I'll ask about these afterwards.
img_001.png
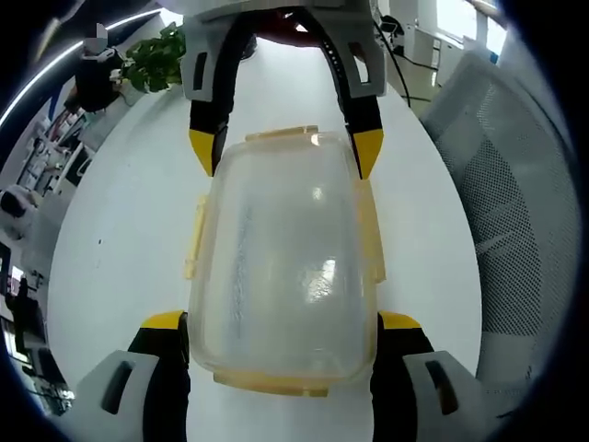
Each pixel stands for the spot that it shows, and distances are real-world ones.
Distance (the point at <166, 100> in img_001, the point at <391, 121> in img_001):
0.772 meters
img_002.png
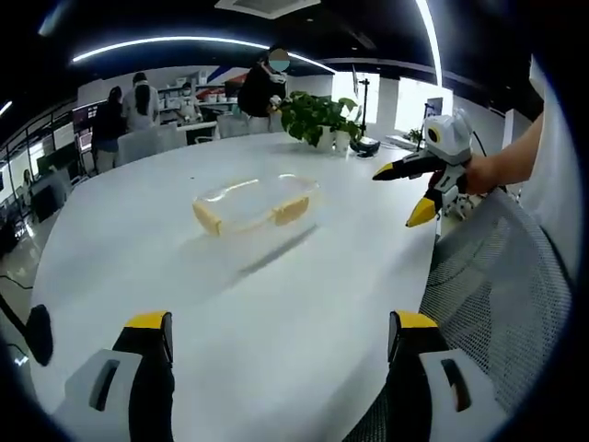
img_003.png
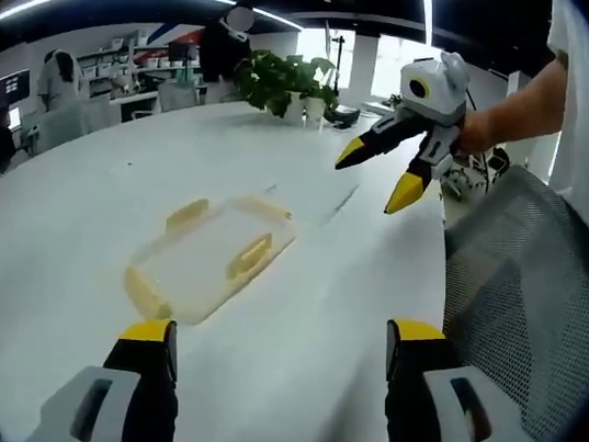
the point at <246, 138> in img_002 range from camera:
1.126 meters
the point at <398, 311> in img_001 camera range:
0.139 meters
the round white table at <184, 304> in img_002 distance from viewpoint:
0.183 meters
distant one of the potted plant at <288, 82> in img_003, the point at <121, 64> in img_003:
The point at <121, 64> in img_003
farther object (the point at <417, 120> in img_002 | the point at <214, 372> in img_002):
The point at <417, 120> in img_002
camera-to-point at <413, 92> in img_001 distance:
1.471 meters
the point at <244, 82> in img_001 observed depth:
0.398 meters
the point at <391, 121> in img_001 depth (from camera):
0.238 meters
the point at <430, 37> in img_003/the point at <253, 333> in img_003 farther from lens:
The point at <430, 37> in img_003
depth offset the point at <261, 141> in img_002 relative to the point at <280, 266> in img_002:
0.793 meters
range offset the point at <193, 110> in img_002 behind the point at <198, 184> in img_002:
3.119 meters
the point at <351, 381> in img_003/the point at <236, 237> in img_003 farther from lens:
The point at <236, 237> in img_003
